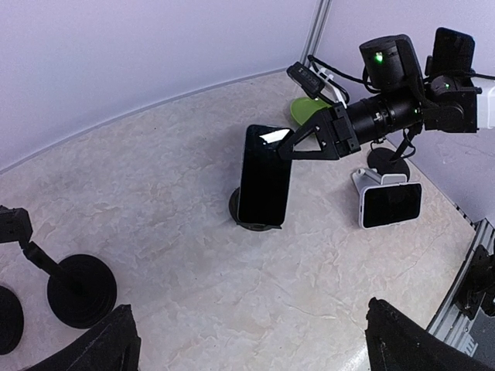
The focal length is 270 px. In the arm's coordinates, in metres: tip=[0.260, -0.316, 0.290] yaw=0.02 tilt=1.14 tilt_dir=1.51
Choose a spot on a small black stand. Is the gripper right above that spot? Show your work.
Small black stand: pixel (264, 226)
Spot straight below the gripper: (215, 356)
Offset right in the picture ≈ 0.069 m
Offset up in the picture ≈ 0.200 m
Picture right, in the arm's axes = (cos(yaw), sin(yaw)) = (cos(0.02), sin(0.02)) = (1.000, 0.020)
Picture up, in the arm's axes = (-sin(yaw), cos(yaw)) = (-0.020, 1.000)
Move = offset right × picture right + offset up × picture up = 0.069 × (1.000, 0.020) + 0.200 × (-0.020, 1.000) = (0.065, 0.201) m
New position = tip + move = (0.260, -0.316) + (0.065, 0.201) = (0.325, -0.115) m
Distance to move = √(0.065² + 0.201²) = 0.211 m
Lined up (within 0.02 m)? 0.211 ≥ 0.02, so no
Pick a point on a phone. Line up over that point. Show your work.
Phone: pixel (264, 192)
Spot straight below the gripper: (215, 356)
Offset right in the picture ≈ 0.057 m
Offset up in the picture ≈ 0.220 m
Picture right, in the arm's axes = (cos(yaw), sin(yaw)) = (cos(0.02), sin(0.02)) = (1.000, 0.020)
Picture up, in the arm's axes = (-sin(yaw), cos(yaw)) = (-0.020, 1.000)
Move = offset right × picture right + offset up × picture up = 0.057 × (1.000, 0.020) + 0.220 × (-0.020, 1.000) = (0.053, 0.221) m
New position = tip + move = (0.260, -0.316) + (0.053, 0.221) = (0.313, -0.095) m
Distance to move = √(0.053² + 0.221²) = 0.227 m
Lined up already (within 0.02 m)? 0.227 ≥ 0.02, so no
